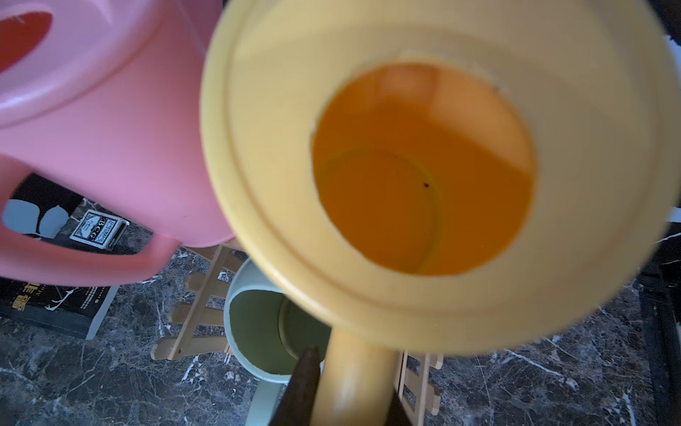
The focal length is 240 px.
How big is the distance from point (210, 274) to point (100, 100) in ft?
0.879

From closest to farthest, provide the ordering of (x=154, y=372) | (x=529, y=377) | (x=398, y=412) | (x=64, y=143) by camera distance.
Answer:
(x=398, y=412), (x=64, y=143), (x=529, y=377), (x=154, y=372)

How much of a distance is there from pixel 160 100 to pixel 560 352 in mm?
553

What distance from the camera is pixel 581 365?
1.185 feet

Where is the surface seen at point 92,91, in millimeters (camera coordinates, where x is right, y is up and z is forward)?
(-77, 37, 74)

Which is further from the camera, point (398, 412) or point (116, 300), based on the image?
point (116, 300)

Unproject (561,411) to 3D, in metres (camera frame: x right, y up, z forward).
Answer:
(0.324, -0.259, 0.343)

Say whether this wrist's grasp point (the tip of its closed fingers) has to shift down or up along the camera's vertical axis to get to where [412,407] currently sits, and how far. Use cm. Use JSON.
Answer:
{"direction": "down", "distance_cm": 19.5}

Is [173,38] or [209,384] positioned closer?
[173,38]

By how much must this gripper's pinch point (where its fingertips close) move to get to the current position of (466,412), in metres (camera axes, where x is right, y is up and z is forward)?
(0.191, -0.215, 0.256)

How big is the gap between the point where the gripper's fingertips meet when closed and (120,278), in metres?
0.125

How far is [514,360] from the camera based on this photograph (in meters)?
0.371

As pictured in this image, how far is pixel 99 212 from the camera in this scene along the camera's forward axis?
0.517 metres

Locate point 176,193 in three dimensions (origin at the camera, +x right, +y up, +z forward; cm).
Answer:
(-8.2, 1.2, 12.1)

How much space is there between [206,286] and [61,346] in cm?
38.6

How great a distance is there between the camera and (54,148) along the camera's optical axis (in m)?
0.081

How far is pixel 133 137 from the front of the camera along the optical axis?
0.090 meters

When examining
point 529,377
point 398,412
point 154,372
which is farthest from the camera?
point 154,372

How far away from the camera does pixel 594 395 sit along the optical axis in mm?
347

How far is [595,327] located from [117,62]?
0.605 metres

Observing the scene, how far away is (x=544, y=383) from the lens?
35.7cm

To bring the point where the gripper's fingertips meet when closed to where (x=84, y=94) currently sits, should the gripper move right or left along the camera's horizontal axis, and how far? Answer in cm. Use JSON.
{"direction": "left", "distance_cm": 7.9}

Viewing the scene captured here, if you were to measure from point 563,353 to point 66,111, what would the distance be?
1.881ft

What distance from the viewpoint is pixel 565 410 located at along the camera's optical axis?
0.343m

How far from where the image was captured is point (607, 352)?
0.365m

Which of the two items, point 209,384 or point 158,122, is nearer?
point 158,122

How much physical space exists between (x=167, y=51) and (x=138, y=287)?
1.742 ft
